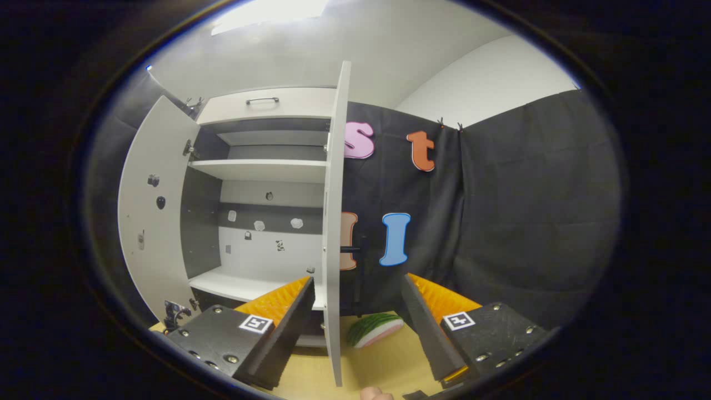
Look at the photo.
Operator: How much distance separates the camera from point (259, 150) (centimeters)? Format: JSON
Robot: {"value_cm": 68.2}
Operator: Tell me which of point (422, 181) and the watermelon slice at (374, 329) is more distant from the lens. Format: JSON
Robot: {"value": "point (422, 181)"}
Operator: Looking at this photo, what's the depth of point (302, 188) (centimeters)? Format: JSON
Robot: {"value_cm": 72.4}
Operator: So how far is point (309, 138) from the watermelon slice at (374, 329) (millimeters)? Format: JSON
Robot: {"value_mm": 896}
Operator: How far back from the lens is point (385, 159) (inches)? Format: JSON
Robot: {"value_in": 34.8}
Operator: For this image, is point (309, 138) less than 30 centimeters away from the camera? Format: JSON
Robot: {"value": false}
